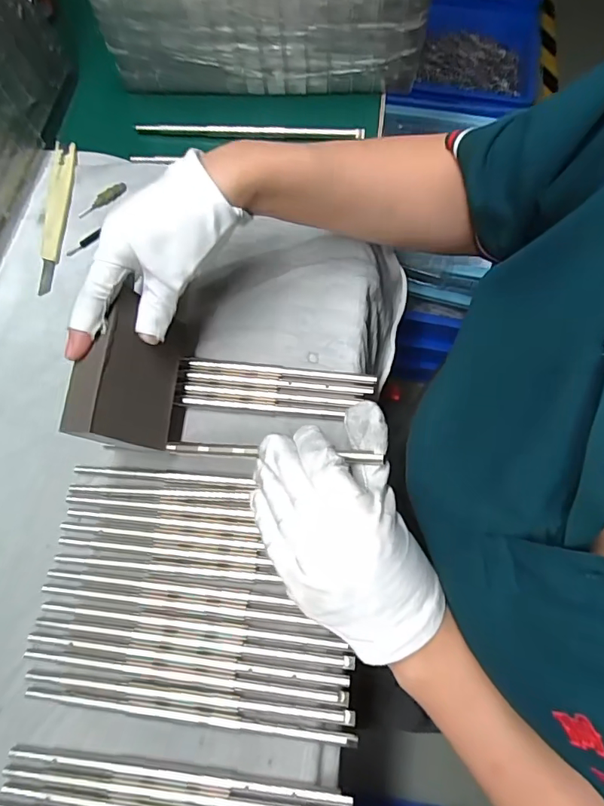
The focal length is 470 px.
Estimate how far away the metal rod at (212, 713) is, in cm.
29.5
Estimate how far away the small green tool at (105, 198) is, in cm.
42.0
